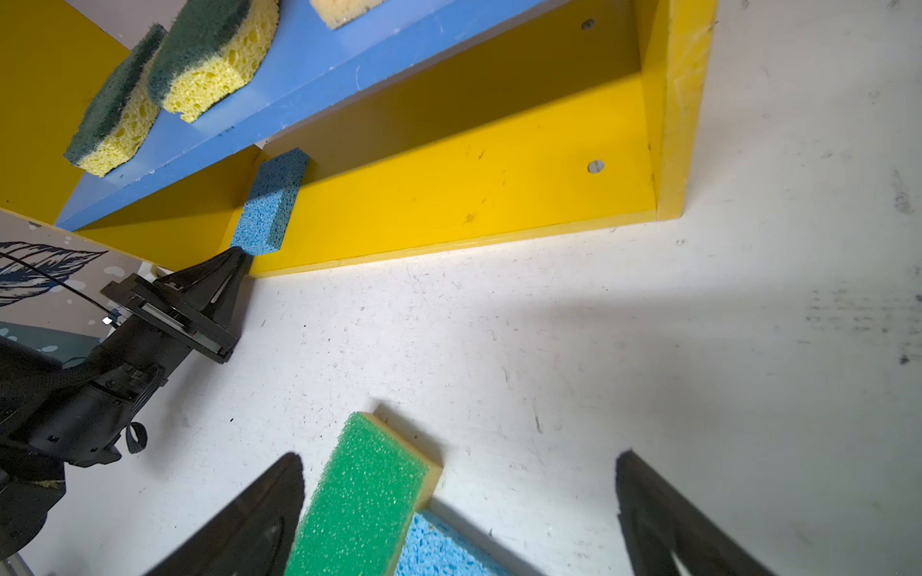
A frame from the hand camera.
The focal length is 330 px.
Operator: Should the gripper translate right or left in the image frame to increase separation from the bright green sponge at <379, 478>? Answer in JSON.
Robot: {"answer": "right"}
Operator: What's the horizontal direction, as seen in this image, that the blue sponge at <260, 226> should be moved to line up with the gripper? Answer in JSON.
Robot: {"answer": "right"}
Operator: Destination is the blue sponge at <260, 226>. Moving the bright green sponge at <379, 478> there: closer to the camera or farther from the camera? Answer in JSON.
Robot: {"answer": "farther"}
